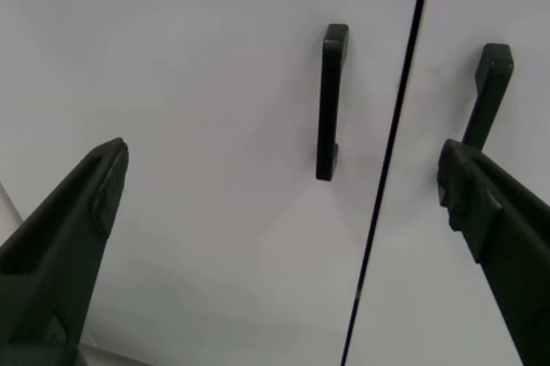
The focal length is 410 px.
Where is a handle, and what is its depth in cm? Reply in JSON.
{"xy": [336, 44], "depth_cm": 21.0}
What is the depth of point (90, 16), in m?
0.273
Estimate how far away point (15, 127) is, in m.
0.372
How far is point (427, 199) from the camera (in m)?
0.293
